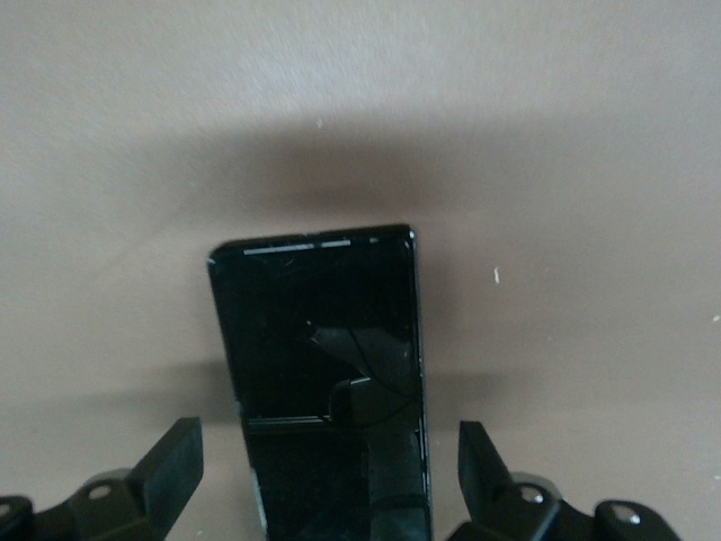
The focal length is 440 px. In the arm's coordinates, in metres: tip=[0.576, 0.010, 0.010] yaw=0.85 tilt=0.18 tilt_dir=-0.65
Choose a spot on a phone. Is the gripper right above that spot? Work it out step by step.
Phone: at (321, 383)
Going straight down, the gripper lands at: (334, 426)
Error right in the image ≈ -0.005 m
Error up in the image ≈ 0.018 m
Image right, in the arm's axes = (cos(yaw), sin(yaw)) = (cos(0.85), sin(0.85)) = (0.660, 0.751)
Image up, in the arm's axes = (-sin(yaw), cos(yaw)) = (-0.751, 0.660)
Move = error right · image right + error up · image up = -0.005 · (0.660, 0.751) + 0.018 · (-0.751, 0.660) = (-0.017, 0.008) m
New position = tip + move = (0.576, 0.010) + (-0.017, 0.008) = (0.559, 0.018) m
Distance to move = √((-0.017)² + 0.008²) = 0.019 m
Lined up (within 0.02 m)? 0.019 < 0.02, so yes
